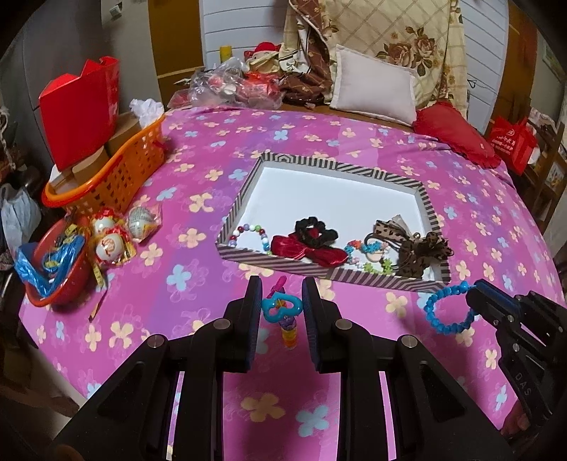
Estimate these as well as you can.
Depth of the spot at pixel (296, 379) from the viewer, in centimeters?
19.8
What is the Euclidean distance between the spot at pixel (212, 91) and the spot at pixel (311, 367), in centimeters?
90.1
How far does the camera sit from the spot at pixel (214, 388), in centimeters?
5.0
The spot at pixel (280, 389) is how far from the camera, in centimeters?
18.9
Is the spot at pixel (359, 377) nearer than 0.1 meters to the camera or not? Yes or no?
yes
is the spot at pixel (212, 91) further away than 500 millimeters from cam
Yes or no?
yes
